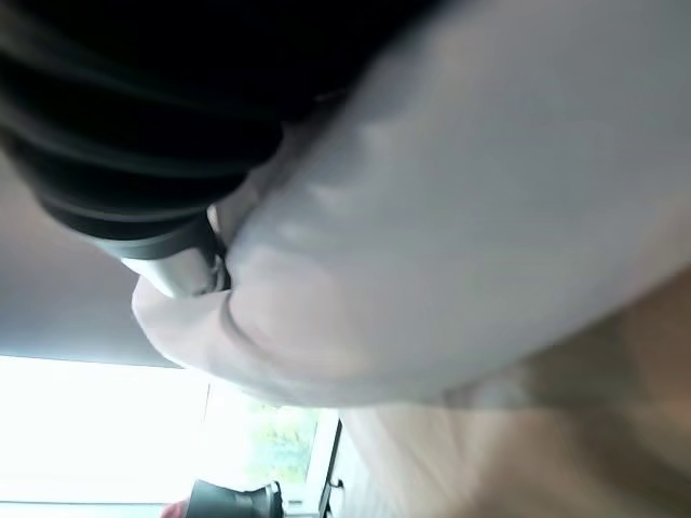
From this vantage point, how far off is the spot at pixel [501, 206] (centimeters)? No need to be exact.
Answer: 9 cm
depth from camera for the spot at pixel [536, 307]
Use centimeters. No need to be exact.
Answer: 10 cm
In this picture, how far from the camera is the spot at pixel [454, 236] (centimeters)? No need to be exact.
Answer: 10 cm
So how far away from us is the spot at pixel [408, 267] in this picture (centimeters)? No need to be exact.
Answer: 11 cm
